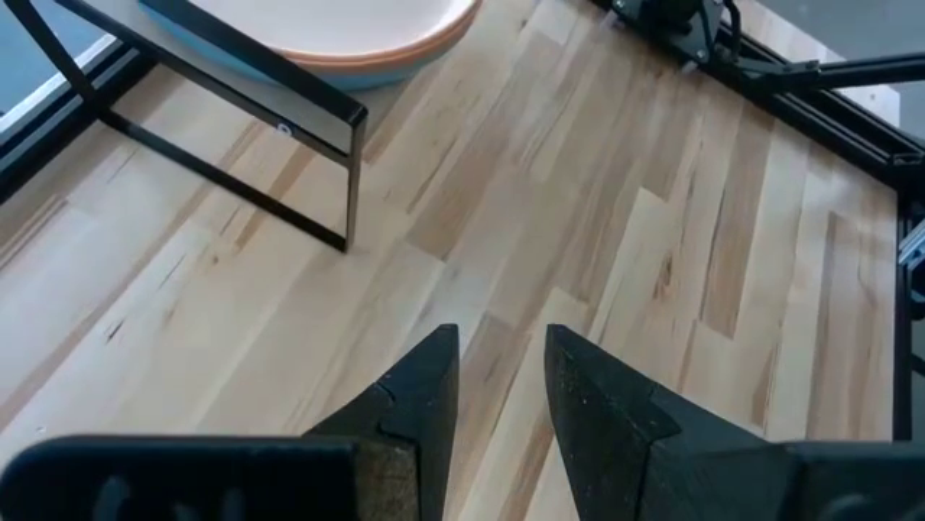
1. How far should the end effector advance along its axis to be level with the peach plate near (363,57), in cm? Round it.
13 cm
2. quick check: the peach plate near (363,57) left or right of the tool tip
Left
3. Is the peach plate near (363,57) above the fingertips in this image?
Yes
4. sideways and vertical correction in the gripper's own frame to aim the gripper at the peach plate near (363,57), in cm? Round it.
Left 6 cm; up 7 cm
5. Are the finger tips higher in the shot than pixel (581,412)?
Yes
